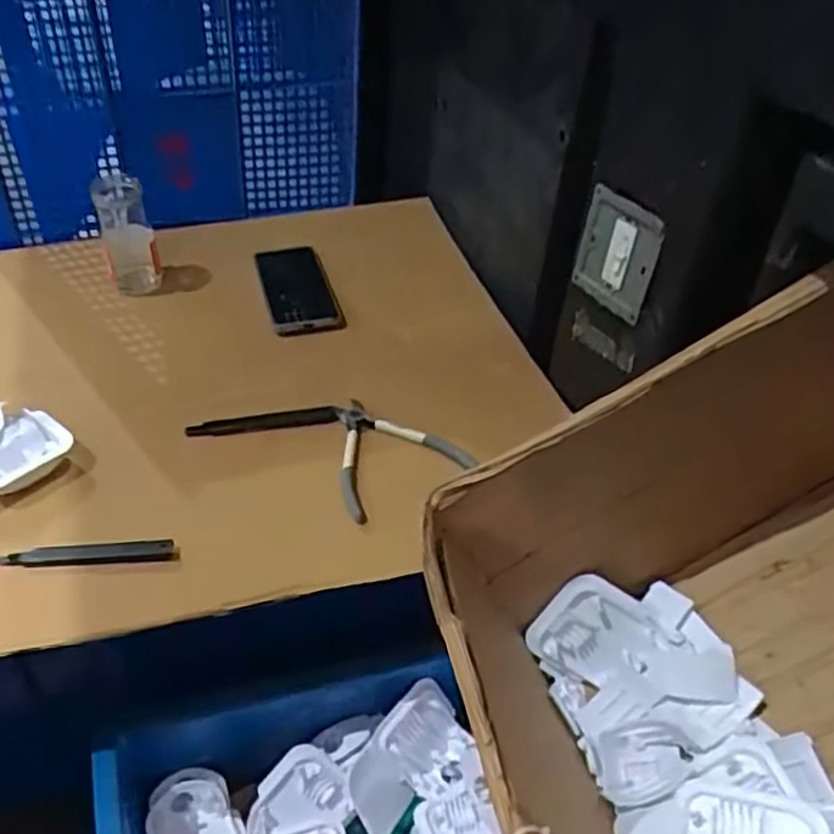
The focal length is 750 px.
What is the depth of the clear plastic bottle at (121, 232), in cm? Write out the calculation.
Endpoints: (108, 169), (144, 295)
True size ≈ 14.7 cm
Size in pixels = √((144 - 108)² + (295 - 169)²) = 131 px
Distance = focal length × true size / size in pixels = 750 × 14.7 / 131 = 84.2 cm
